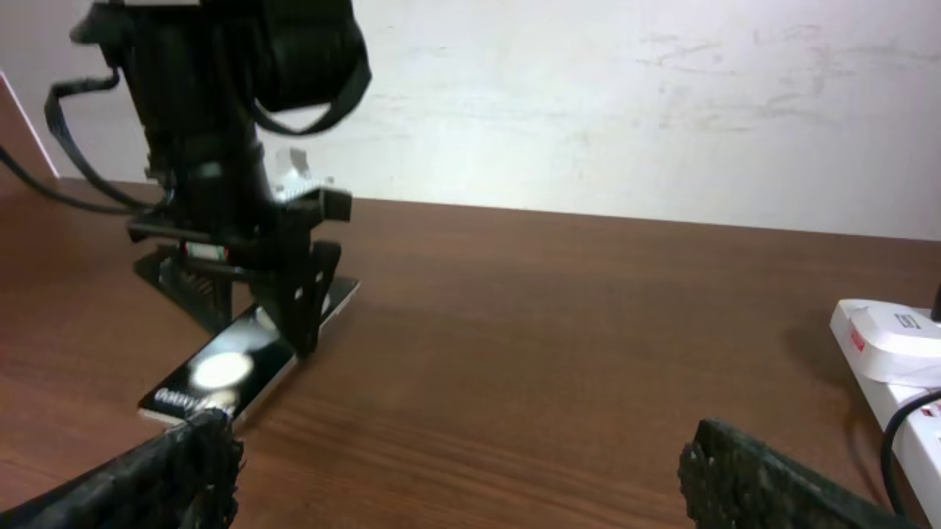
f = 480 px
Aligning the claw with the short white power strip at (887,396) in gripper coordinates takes 26.0 cm right and 12.5 cm down.
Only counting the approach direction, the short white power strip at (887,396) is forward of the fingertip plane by 16.2 cm.
